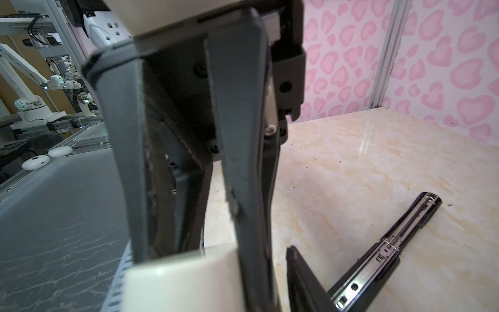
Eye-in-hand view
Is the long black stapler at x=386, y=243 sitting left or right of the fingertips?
right
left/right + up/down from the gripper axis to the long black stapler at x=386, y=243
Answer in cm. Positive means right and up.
(18.9, -11.7)
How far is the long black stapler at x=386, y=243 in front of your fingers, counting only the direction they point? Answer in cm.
9.7
